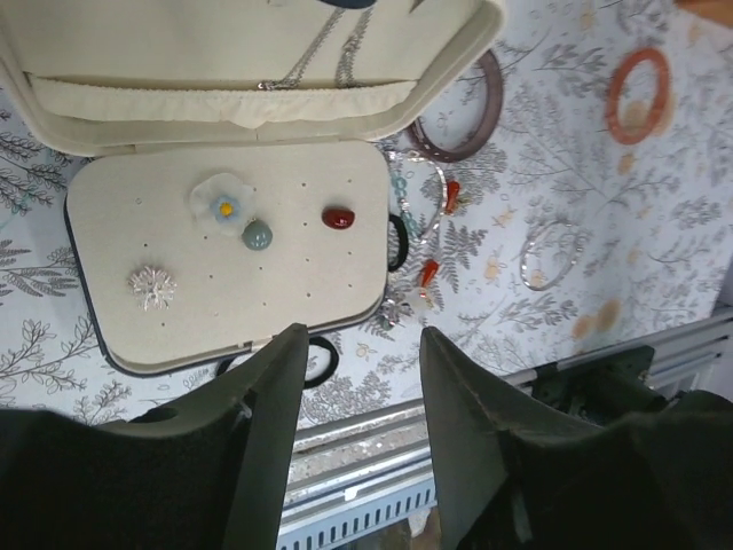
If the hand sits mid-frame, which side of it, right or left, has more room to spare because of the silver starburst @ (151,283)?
right
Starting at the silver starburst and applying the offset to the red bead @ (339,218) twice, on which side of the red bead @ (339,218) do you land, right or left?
right
